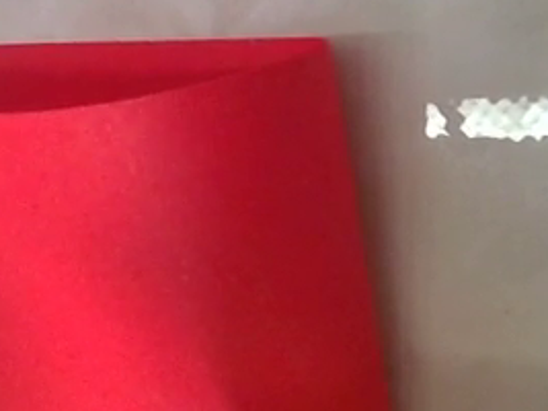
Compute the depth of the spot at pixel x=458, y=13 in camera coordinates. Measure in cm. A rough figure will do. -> 7
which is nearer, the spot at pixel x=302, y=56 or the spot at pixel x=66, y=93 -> spot at pixel x=302, y=56
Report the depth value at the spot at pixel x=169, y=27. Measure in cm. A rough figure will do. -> 10
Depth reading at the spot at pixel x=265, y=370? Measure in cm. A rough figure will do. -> 9
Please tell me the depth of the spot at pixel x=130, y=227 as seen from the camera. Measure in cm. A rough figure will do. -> 10
